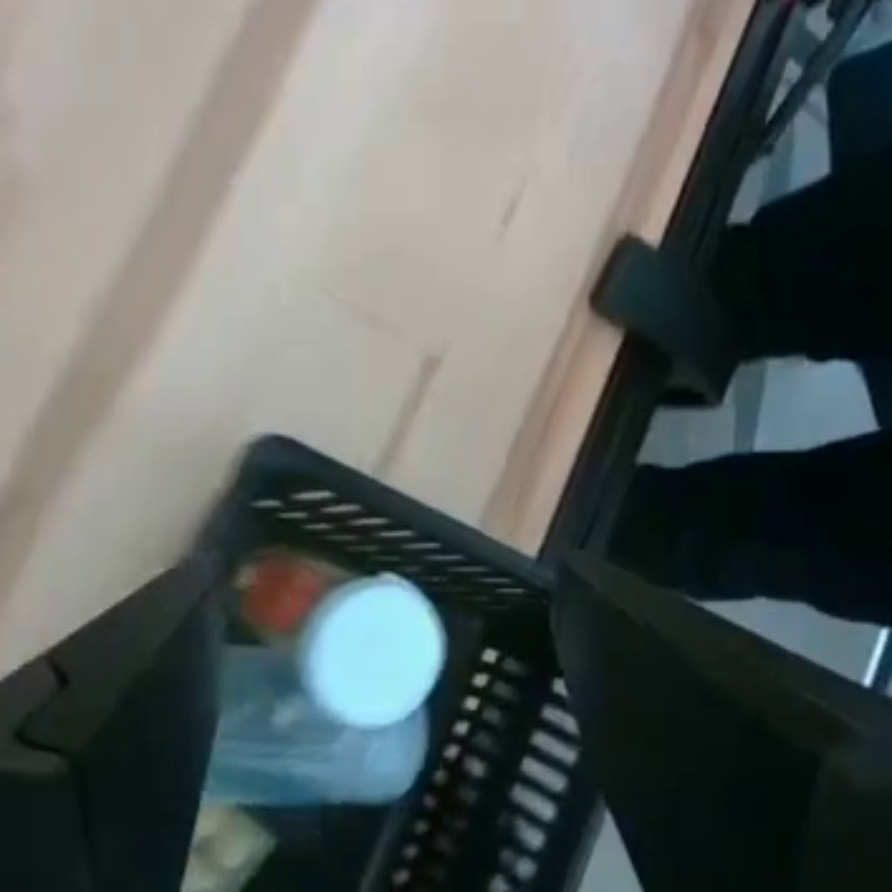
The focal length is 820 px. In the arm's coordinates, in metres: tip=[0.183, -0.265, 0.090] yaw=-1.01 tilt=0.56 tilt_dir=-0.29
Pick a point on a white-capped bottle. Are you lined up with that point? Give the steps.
White-capped bottle: pixel (372, 653)
Spot straight below the gripper: (192, 526)
Gap right in the picture ≈ 0.020 m
Gap up in the picture ≈ -0.021 m
Picture right, in the arm's axes = (cos(yaw), sin(yaw)) = (cos(-1.01), sin(-1.01)) = (0.532, -0.847)
Picture up, in the arm's axes = (-sin(yaw), cos(yaw)) = (0.847, 0.532)
Move = gap right · picture right + gap up · picture up = 0.020 · (0.532, -0.847) + (-0.021) · (0.847, 0.532) = (-0.007, -0.028) m
Target = tip + move = (0.183, -0.265) + (-0.007, -0.028) = (0.176, -0.293) m
Length of the move = √((-0.007)² + (-0.028)²) = 0.029 m
Lined up (within 0.02 m)? 0.029 ≥ 0.02, so no
